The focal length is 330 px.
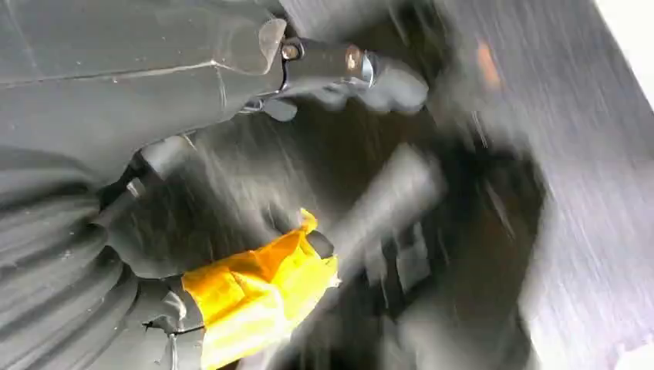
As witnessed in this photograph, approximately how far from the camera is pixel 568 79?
1.438 ft

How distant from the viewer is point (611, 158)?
46.2 cm

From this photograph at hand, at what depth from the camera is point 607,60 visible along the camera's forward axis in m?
0.44

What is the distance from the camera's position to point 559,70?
43.5 centimetres
